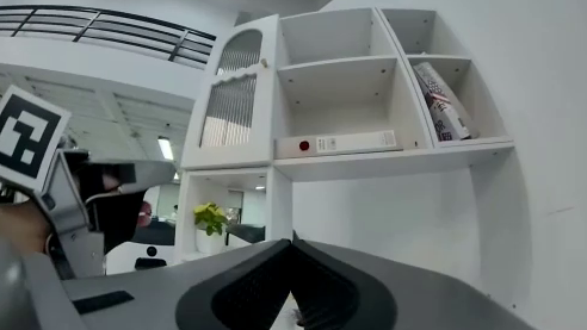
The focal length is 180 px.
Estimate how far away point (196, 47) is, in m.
2.293
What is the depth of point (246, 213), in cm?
628.2
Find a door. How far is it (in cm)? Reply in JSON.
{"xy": [233, 98], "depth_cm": 55.0}
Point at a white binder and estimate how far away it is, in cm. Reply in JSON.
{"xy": [340, 143], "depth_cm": 42.8}
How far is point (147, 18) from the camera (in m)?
1.815
